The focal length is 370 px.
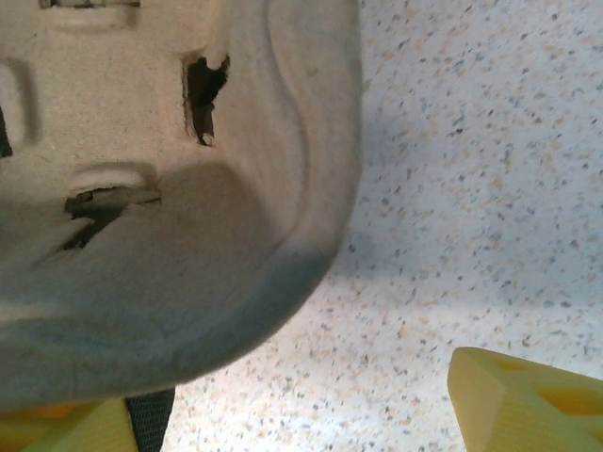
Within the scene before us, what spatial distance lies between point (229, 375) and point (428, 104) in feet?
0.475

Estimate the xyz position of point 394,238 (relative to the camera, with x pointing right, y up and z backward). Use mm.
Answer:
(39, -4, -156)

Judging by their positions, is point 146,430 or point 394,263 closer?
point 146,430

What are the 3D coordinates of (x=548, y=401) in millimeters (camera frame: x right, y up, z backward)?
(46, -32, -69)

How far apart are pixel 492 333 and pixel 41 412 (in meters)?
0.150

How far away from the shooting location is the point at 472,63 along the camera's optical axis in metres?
0.158

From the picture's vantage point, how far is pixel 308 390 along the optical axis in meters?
0.155

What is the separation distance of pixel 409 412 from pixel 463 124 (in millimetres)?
122

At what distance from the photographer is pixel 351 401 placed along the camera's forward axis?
15.3cm

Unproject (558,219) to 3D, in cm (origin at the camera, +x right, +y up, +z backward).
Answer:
(10.5, 0.4, -15.0)

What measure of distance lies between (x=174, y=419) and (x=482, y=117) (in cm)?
18.6

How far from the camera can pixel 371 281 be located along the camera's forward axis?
0.510 feet

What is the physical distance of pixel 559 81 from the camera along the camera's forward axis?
0.153 m

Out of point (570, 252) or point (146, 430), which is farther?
point (570, 252)

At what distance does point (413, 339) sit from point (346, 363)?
3.0cm

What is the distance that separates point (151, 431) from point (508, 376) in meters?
0.077

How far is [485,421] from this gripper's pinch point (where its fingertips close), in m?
0.041

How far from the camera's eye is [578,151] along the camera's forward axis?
15.0 centimetres

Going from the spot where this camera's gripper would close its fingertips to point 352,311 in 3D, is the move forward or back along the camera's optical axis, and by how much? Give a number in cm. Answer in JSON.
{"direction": "forward", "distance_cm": 6.2}

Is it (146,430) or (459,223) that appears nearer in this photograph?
(146,430)

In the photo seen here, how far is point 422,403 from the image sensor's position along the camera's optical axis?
15.0cm

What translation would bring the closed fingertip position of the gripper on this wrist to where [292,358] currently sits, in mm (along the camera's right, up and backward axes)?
(-6, -20, -64)

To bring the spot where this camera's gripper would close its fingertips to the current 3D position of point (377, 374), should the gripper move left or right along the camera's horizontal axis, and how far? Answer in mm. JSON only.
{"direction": "right", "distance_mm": 30}

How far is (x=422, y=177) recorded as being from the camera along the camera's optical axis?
15.6cm

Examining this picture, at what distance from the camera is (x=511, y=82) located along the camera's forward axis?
0.510 ft
